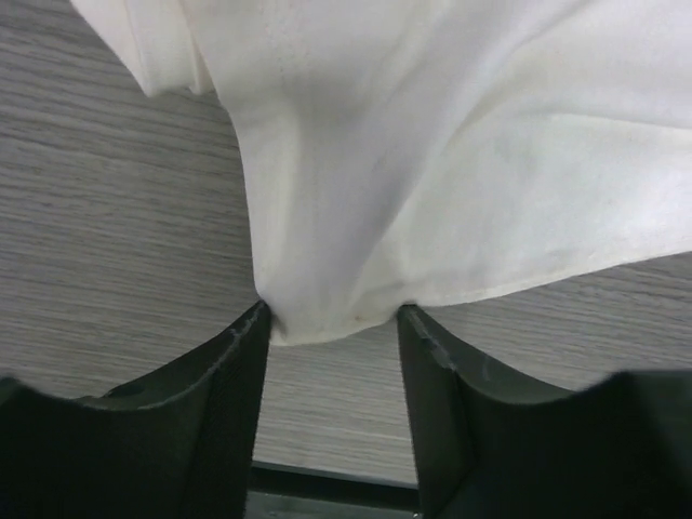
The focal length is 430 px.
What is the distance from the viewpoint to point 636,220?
0.434 ft

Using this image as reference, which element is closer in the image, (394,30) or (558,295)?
(394,30)

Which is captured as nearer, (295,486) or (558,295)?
(558,295)

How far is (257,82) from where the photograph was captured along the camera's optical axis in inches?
4.64

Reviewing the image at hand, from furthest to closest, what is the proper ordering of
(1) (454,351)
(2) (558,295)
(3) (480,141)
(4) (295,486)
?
(4) (295,486), (2) (558,295), (3) (480,141), (1) (454,351)

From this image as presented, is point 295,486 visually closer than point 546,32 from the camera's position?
No

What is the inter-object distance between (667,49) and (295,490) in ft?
0.712

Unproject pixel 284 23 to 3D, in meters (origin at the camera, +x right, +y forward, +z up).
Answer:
(-0.017, 0.112, 0.063)

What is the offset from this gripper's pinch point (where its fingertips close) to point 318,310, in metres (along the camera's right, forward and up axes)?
(-0.007, 0.002, 0.001)

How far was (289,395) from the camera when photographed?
6.74 inches

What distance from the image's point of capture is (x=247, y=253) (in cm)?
14.1

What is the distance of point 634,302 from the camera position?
0.148 m

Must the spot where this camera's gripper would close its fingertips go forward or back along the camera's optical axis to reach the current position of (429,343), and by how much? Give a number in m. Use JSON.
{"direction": "back", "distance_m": 0.045}

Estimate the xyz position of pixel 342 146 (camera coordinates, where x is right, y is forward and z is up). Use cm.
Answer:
(-0.1, 12.7, 3.5)

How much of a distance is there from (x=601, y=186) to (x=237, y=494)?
13.3 centimetres

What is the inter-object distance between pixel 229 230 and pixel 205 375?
2.50 inches

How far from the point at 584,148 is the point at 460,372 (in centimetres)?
8.4

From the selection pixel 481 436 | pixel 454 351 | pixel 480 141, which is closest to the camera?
pixel 481 436

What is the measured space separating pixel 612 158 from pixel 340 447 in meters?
0.152

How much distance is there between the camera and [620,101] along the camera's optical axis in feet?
0.387

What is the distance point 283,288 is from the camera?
5.78 inches

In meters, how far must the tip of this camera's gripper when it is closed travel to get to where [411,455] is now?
0.085

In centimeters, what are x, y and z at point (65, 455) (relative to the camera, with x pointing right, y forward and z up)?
(-2.8, 4.1, -1.9)

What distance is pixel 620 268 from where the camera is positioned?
0.142m

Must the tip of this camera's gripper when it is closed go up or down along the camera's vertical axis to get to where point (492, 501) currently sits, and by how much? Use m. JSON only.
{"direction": "down", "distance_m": 0.020}

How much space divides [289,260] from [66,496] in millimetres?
104

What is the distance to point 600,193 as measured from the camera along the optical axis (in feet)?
0.426
